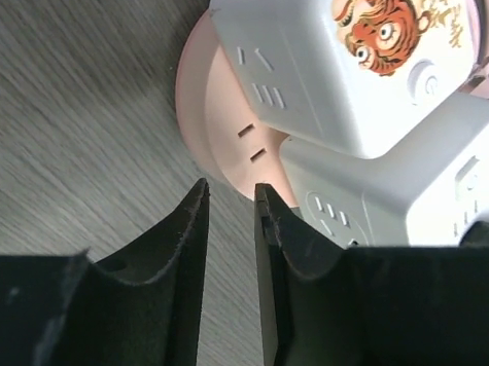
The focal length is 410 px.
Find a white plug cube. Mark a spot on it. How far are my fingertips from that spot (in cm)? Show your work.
Where the fingertips would meet: at (233, 190), depth ≈ 14.9 cm
White plug cube: at (343, 33), depth ≈ 10.2 cm
Forward = object depth - fingertip depth = 10.2 - 14.9 = -4.7 cm
Right of the fingertips ≈ 2.9 cm
Down from the fingertips ≈ -4.5 cm
Total distance = √(forward² + right² + down²) = √((-4.7)² + 2.9² + (-4.5)²) = 7.1 cm
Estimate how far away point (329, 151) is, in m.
0.14
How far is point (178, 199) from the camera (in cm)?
20.7
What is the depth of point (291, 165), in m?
0.16
